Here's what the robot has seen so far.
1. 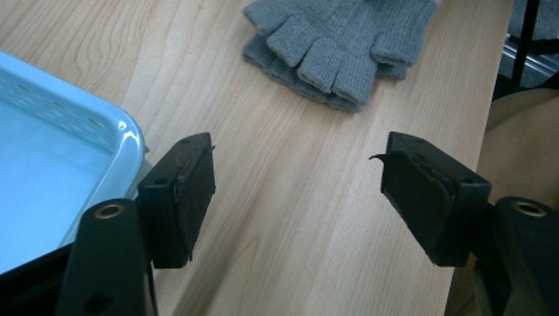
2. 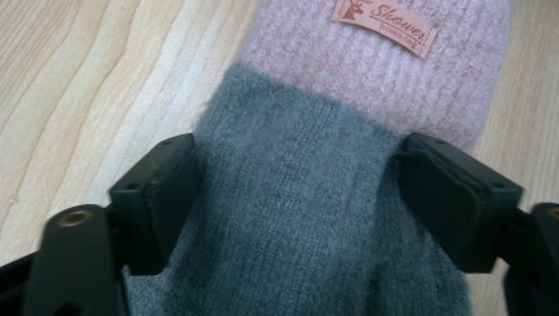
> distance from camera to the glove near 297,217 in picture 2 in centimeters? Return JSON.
{"answer_cm": 8.6}
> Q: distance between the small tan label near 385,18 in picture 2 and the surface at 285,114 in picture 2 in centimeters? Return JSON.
{"answer_cm": 4.3}
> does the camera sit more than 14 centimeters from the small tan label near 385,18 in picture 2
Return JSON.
{"answer": false}
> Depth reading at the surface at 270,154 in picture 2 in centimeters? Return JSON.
{"answer_cm": 9.0}
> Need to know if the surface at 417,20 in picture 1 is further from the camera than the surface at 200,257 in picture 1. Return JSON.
{"answer": true}
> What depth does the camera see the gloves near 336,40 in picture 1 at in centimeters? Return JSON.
{"answer_cm": 20.9}
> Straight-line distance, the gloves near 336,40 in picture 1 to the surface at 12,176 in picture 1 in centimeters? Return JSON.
{"answer_cm": 22.4}
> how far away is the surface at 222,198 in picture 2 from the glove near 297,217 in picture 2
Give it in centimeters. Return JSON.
{"answer_cm": 2.5}
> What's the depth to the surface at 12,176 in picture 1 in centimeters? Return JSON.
{"answer_cm": 16.4}
